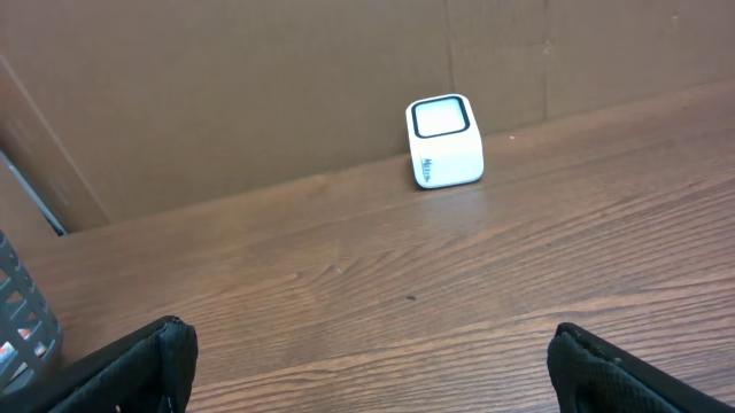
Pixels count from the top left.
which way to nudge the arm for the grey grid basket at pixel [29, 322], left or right left
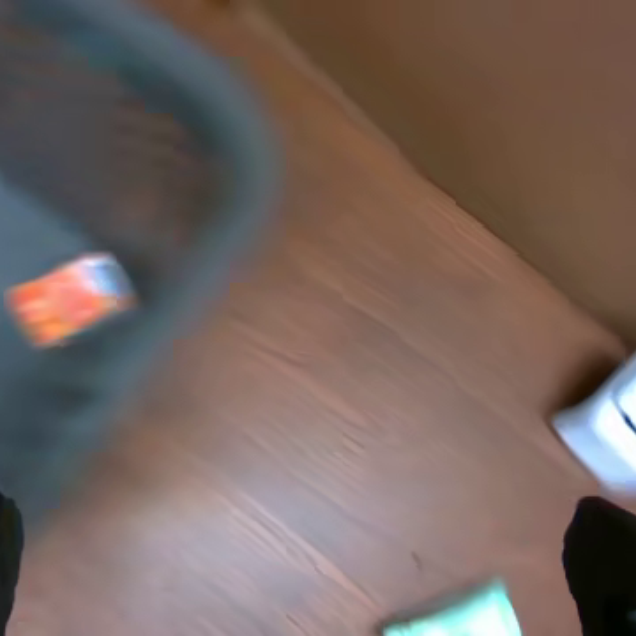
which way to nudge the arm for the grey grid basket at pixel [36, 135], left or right left
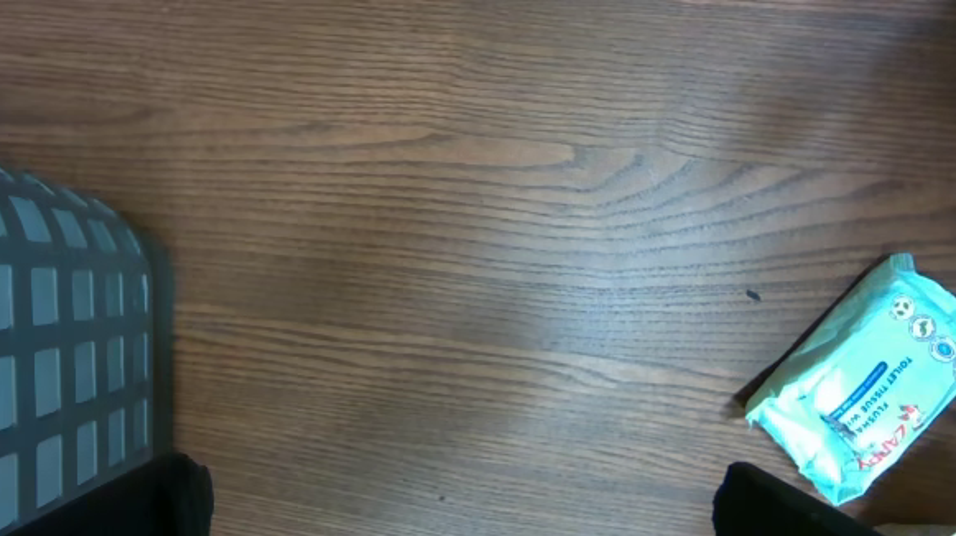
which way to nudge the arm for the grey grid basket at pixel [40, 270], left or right left
